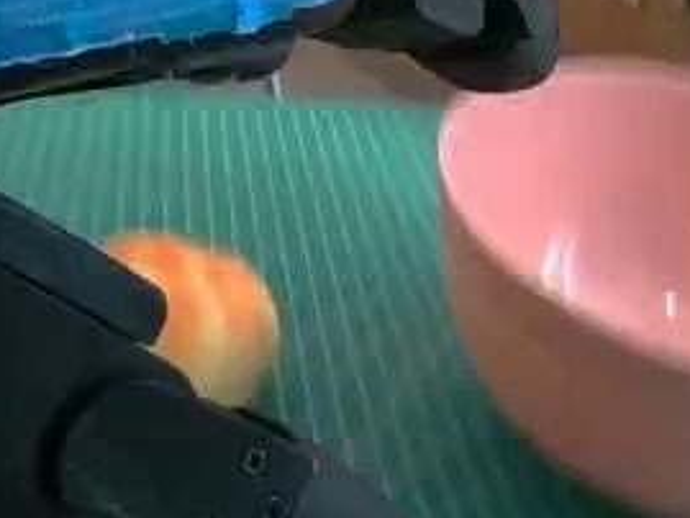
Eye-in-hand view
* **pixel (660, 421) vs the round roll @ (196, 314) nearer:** pixel (660, 421)
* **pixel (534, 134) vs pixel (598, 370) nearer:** pixel (598, 370)
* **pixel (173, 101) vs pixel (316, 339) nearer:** pixel (316, 339)
